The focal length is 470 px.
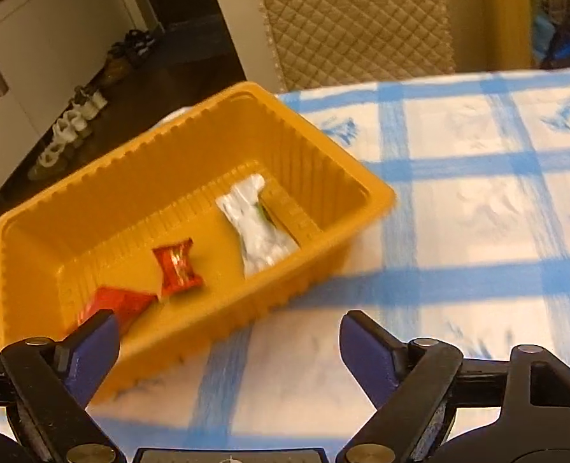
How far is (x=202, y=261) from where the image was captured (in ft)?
1.21

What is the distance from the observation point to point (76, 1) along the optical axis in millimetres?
2295

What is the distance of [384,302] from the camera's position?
1.004 feet

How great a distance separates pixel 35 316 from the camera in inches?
13.04

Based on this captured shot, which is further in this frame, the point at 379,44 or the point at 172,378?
the point at 379,44

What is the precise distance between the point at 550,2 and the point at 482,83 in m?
0.82

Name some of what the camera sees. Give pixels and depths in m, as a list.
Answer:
- tabletop (517, 209): 0.327 m

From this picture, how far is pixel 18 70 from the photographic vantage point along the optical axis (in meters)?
1.95

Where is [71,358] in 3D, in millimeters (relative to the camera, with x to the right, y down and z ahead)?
(-45, 28, 93)

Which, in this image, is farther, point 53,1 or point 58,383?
point 53,1

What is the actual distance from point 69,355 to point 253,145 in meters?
0.35

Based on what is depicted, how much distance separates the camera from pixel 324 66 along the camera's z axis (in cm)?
108.5

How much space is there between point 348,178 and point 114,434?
229 mm

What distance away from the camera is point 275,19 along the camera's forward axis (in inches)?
39.90

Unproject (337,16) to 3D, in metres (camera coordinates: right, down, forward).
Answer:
(0.127, -0.480, 0.995)

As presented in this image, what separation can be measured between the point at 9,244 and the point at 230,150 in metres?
0.22

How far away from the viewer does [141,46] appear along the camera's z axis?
8.822 feet

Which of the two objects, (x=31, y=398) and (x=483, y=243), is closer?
(x=31, y=398)
